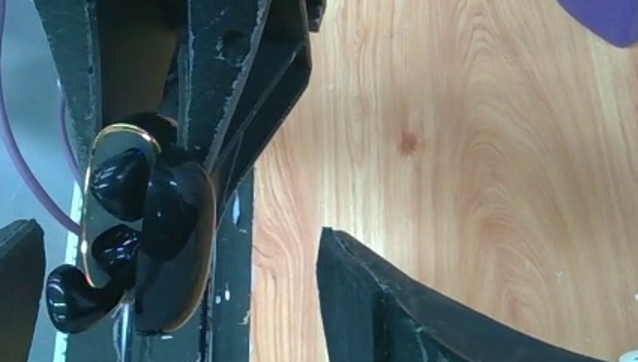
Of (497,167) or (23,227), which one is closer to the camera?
(23,227)

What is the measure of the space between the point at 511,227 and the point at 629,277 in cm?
6.8

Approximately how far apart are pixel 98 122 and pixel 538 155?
336 millimetres

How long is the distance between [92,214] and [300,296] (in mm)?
303

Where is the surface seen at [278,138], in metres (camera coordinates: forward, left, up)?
(0.498, 0.033, 0.033)

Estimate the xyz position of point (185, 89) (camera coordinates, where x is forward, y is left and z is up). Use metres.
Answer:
(0.165, 0.035, 0.024)

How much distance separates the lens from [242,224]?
499mm

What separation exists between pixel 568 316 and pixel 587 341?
0.054ft

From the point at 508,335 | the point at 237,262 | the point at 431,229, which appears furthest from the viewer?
the point at 237,262

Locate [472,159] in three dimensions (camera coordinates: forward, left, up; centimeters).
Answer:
(45.3, -9.9, 1.4)

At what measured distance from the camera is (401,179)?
0.46m

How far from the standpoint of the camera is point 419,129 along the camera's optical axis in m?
0.47

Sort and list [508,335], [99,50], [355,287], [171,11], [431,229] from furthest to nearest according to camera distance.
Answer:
[431,229] → [171,11] → [99,50] → [355,287] → [508,335]

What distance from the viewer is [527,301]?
0.42 m

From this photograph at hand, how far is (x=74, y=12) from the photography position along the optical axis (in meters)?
0.15

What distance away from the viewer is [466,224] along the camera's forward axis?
442 millimetres

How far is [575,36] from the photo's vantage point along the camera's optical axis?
1.512ft

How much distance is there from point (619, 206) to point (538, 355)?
374mm

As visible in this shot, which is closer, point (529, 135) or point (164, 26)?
point (164, 26)

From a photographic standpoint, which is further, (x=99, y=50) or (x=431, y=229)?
(x=431, y=229)

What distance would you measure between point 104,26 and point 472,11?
1.229 ft

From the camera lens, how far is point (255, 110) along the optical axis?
19.0 cm

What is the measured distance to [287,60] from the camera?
7.59 inches
